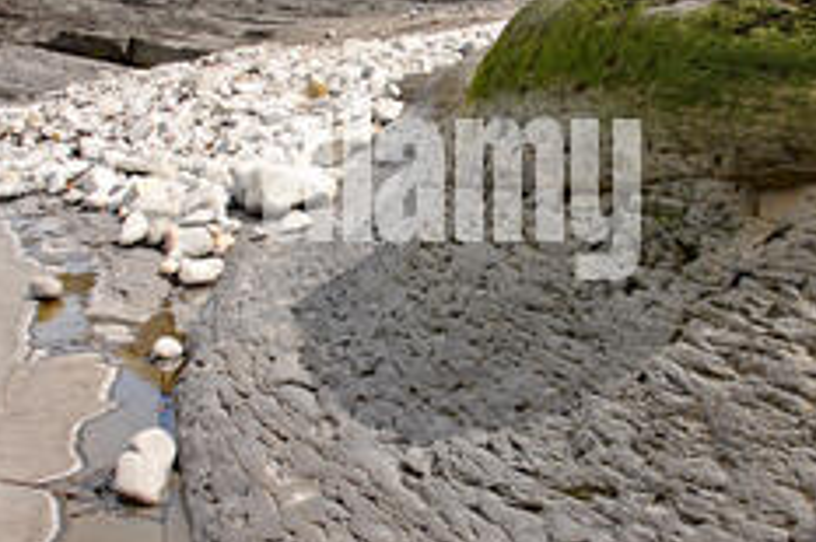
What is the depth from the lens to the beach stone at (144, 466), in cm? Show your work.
Edges: (155, 425), (133, 504)
Real span across the view ≈ 33.6 cm
Span in the image = √((155 − 133)² + (504 − 425)²) = 82 px
Focal length ≈ 1060 px
Depth = focal length × real span / span in the image = 1060 × 33.6 / 82 = 434.3 cm
